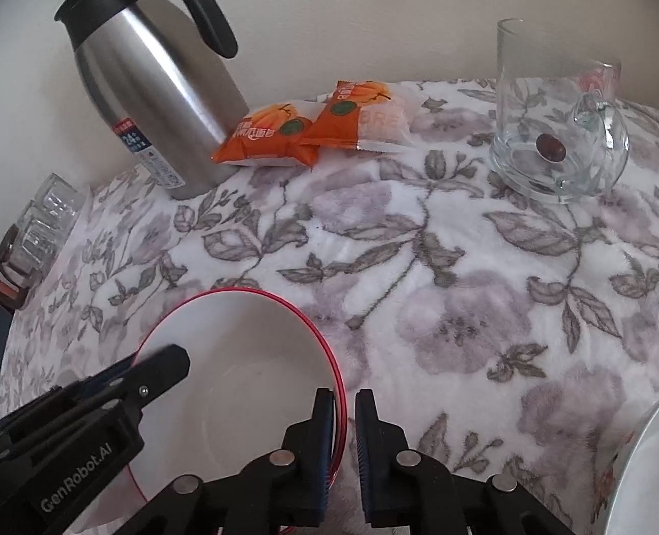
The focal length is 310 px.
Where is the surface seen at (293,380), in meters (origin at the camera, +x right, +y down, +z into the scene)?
(-0.021, 0.062, 0.164)

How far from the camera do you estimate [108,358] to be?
22.9 centimetres

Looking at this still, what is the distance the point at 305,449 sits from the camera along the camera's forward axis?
0.077 meters

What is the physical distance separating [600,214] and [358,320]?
0.633ft

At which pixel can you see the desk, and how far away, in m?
[437,272], 0.177 m

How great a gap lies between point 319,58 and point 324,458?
392mm

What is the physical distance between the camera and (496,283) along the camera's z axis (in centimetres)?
16.3

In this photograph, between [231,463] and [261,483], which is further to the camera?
[231,463]

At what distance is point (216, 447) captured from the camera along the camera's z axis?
6.01 inches

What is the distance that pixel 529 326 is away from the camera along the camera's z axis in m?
0.144

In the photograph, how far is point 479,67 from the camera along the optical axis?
29.3cm

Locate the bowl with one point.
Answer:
(243,364)

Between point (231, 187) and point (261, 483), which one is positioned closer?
point (261, 483)

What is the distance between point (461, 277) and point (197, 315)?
0.147 metres

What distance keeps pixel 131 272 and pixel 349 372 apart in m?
0.247

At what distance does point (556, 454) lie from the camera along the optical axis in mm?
104

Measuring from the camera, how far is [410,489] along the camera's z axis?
0.061 m

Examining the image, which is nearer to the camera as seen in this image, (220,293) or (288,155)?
(220,293)

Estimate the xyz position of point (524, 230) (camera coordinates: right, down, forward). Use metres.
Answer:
(0.124, -0.028, 0.172)
